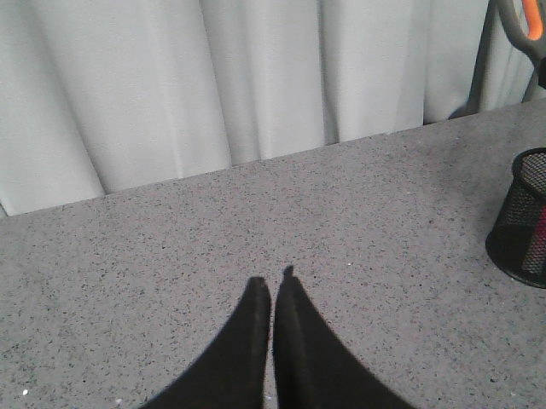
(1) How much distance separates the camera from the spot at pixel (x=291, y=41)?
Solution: 46.5 centimetres.
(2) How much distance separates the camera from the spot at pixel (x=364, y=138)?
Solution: 57.8 centimetres.
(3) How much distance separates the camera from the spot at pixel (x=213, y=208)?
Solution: 47.7 centimetres.
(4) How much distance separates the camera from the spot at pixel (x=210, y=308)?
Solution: 37.3 centimetres.
